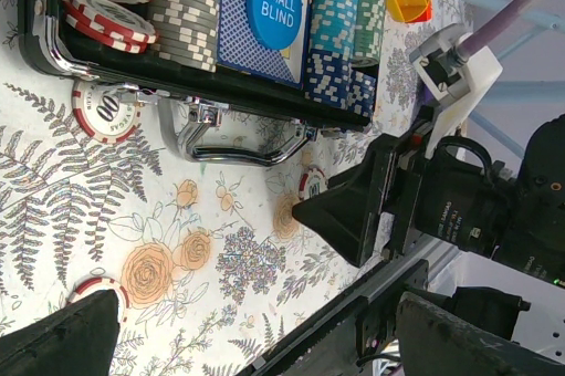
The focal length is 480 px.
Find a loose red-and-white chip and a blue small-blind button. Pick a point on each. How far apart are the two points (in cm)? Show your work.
Loose red-and-white chip: at (107, 113), depth ≈ 25.3 cm
Blue small-blind button: at (278, 6), depth ≈ 29.6 cm
Difference across the image ≈ 12.2 cm
Depth difference = 29.6 - 25.3 = 4.3 cm
Straight-line distance = √(difference across the image² + depth difference²) = √(12.2² + 4.3²) = 12.9 cm
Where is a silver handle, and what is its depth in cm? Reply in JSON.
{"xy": [231, 152], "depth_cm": 32.6}
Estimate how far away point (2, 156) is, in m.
0.216
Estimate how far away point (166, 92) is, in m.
0.242
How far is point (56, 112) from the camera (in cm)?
23.2
